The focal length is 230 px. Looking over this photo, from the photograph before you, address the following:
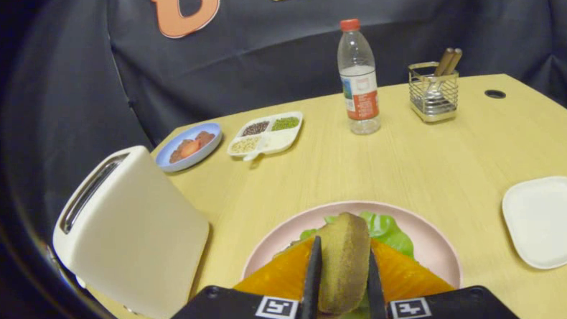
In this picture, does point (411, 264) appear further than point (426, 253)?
No

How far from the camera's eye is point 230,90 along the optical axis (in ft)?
2.516

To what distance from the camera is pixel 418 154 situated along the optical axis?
0.309 m

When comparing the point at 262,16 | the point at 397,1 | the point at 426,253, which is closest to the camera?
the point at 426,253

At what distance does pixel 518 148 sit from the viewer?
219 mm

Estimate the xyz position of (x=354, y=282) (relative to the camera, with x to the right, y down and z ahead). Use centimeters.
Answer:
(2.8, 6.8, 9.2)

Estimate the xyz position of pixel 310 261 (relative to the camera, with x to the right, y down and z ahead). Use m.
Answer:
(0.010, 0.061, 0.111)

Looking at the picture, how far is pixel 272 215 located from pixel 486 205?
0.916 feet

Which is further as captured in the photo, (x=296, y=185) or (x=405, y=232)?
(x=296, y=185)

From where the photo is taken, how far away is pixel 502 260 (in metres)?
0.128

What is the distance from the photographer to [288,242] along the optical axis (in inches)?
9.74

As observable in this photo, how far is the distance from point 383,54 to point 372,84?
381mm

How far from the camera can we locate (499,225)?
0.160m

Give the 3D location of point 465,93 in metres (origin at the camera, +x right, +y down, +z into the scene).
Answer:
(0.419, -0.176, 0.398)

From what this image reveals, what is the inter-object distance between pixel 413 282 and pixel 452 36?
31.98 inches

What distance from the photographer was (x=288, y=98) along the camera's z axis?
2.482ft

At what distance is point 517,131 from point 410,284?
1.327ft

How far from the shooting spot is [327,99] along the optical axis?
593 mm

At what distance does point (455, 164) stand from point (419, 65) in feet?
0.810

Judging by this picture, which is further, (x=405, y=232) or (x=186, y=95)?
(x=186, y=95)

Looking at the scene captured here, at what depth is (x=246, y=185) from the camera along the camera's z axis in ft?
1.282

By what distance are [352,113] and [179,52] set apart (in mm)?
704

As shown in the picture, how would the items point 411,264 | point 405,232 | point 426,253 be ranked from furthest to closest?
point 405,232 > point 426,253 > point 411,264
